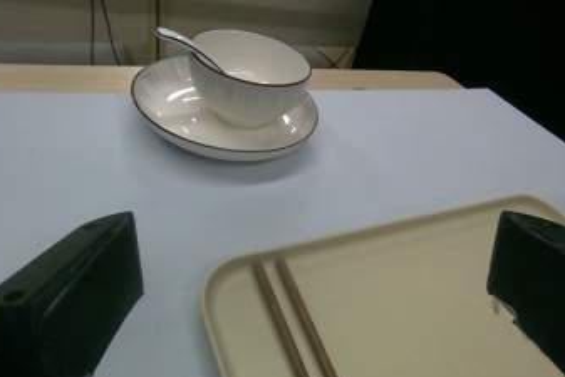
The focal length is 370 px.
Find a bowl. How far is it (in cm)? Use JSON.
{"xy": [250, 94], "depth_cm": 30.8}
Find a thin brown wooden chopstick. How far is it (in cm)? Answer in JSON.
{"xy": [297, 299], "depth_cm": 24.1}
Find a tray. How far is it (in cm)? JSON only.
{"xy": [423, 344], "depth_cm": 24.2}
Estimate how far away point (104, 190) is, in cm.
28.1
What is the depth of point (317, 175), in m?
0.352
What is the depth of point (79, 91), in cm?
39.8
